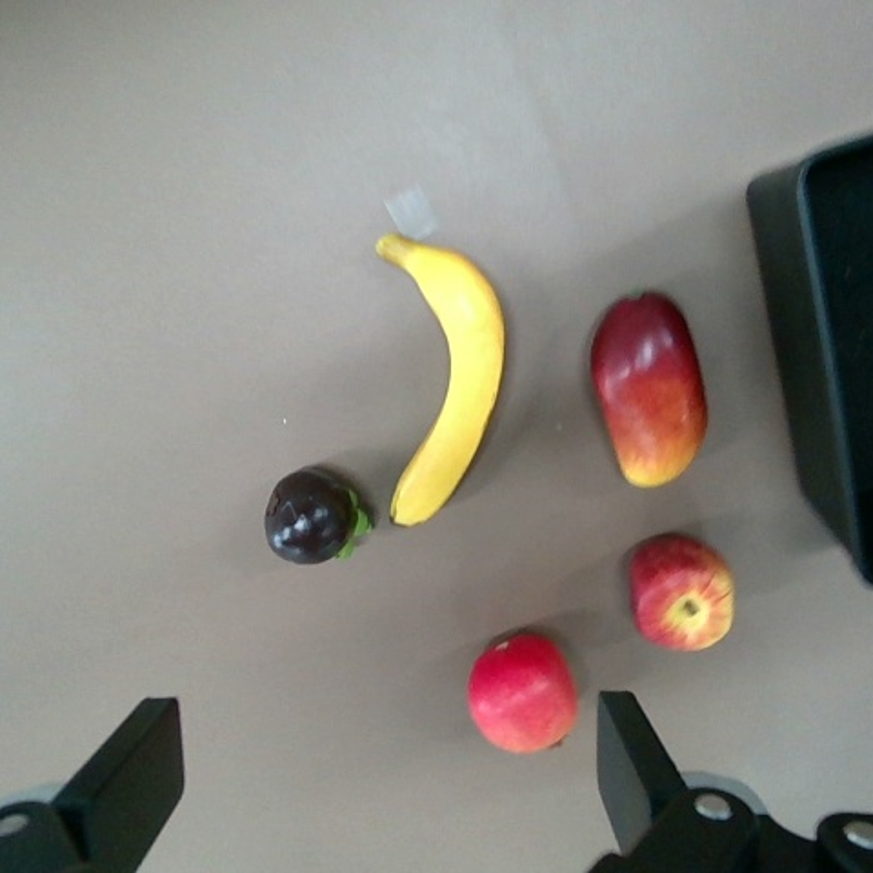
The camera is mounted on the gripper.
1. How much jaw opening does the apple at pixel (x=677, y=577) require?
2.5 in
2. Tell me how far into the scene the banana sits, measured from the camera.
16.6 in
3. Estimate depth: the apple at pixel (x=677, y=577).
17.4 in
4. Find the distance between the banana at pixel (x=459, y=295) and the apple at pixel (x=677, y=577).
8.7 in
